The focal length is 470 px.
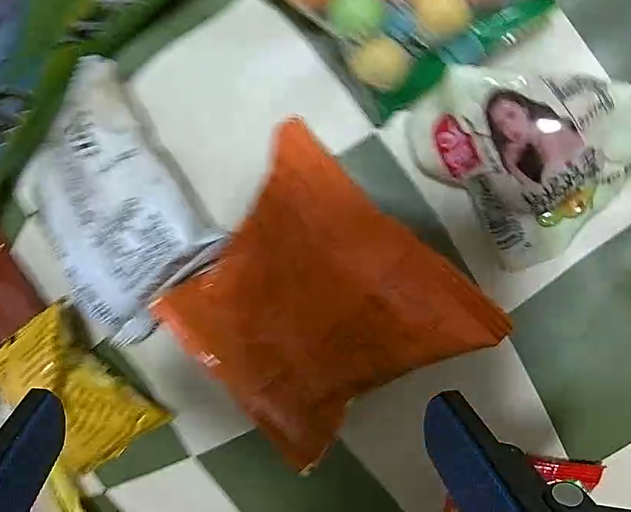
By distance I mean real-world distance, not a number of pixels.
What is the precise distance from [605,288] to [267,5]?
0.537ft

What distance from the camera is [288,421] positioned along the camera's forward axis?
16.7 centimetres

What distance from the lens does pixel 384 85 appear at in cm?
15.3

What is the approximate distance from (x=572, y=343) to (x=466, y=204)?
6.4cm

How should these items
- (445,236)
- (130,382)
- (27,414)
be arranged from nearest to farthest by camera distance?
(27,414) < (445,236) < (130,382)

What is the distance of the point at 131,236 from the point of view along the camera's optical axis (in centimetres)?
17.8

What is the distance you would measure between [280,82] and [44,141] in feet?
0.389

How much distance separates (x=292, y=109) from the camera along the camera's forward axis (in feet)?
0.552

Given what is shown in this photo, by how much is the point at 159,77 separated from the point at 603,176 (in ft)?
0.579

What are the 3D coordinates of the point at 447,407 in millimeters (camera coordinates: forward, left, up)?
(100, -31, -34)

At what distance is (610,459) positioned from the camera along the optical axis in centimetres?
14.7

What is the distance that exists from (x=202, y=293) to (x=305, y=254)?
0.144 feet

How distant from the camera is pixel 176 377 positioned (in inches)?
8.35

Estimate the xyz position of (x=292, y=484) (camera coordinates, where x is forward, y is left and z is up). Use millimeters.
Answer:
(201, 8, -106)

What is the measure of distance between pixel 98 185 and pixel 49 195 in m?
0.034

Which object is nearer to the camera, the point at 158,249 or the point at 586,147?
the point at 586,147

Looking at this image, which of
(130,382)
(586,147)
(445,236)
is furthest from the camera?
(130,382)

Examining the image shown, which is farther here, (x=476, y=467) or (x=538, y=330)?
(x=538, y=330)

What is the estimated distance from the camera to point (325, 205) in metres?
0.162

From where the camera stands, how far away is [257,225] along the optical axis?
0.563ft

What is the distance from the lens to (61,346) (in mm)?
198

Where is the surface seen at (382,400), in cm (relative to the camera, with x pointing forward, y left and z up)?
(18.0, -2.8, -5.7)

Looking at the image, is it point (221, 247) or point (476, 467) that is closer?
point (476, 467)
